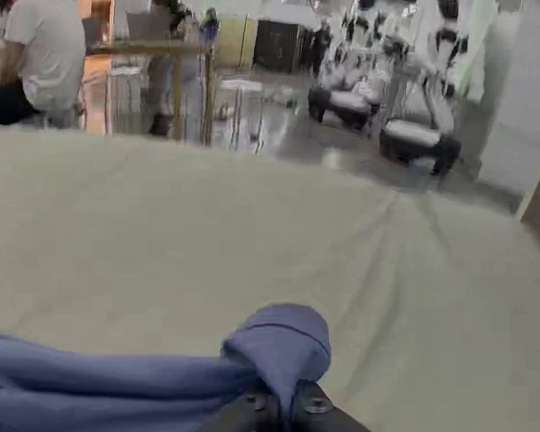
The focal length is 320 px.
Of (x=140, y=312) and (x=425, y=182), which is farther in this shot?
(x=425, y=182)

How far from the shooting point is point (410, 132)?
96.99 inches

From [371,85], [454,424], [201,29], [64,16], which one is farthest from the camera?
[371,85]

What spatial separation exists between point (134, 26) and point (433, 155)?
8.045 ft

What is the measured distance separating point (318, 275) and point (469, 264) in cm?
33.7

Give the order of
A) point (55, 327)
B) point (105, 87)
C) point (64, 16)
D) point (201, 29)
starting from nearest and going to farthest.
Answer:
point (55, 327), point (64, 16), point (201, 29), point (105, 87)

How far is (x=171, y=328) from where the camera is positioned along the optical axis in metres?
0.365

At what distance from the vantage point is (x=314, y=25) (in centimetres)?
664.4

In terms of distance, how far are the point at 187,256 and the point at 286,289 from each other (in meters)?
0.162

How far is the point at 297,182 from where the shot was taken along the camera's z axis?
30.69 inches

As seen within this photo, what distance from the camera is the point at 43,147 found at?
829mm

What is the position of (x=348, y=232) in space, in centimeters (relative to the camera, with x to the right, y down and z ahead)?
(15.1, 3.0, 61.2)

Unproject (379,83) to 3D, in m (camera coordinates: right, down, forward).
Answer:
(1.221, -1.533, 3.369)

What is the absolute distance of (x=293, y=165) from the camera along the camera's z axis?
876 mm

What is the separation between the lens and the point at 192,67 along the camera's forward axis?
2374 mm

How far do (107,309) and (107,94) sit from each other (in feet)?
10.119

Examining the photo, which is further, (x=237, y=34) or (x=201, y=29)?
(x=237, y=34)

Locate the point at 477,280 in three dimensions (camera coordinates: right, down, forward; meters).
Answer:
(0.395, 0.117, 0.521)

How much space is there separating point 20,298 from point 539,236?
1.165m

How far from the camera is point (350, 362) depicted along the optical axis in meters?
0.352

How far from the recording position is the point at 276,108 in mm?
3897

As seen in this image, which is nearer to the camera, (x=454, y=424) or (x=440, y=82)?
(x=454, y=424)

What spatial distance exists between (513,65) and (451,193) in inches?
50.05
